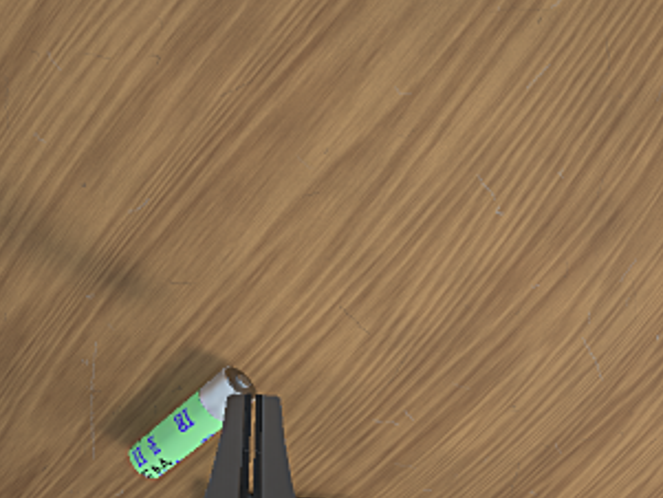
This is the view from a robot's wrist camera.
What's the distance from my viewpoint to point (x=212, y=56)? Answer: Depth: 14.6 centimeters.
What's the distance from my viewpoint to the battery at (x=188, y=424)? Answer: Depth: 16.8 centimeters.
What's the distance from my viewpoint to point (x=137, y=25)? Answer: Depth: 14.0 centimeters.
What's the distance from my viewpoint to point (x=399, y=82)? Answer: Depth: 15.4 centimeters.
